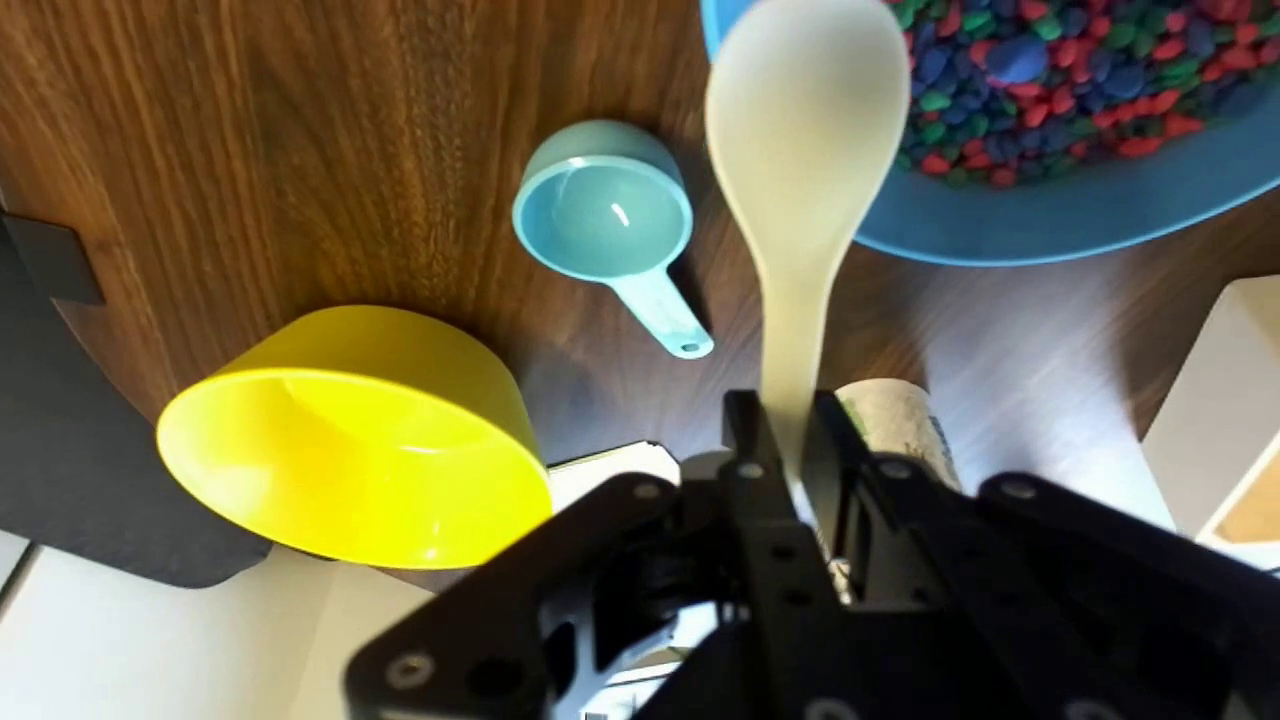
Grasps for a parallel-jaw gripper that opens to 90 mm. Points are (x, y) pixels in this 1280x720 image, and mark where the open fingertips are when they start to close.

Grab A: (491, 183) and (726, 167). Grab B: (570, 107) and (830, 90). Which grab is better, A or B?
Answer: A

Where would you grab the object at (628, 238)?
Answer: [[494, 182], [725, 178]]

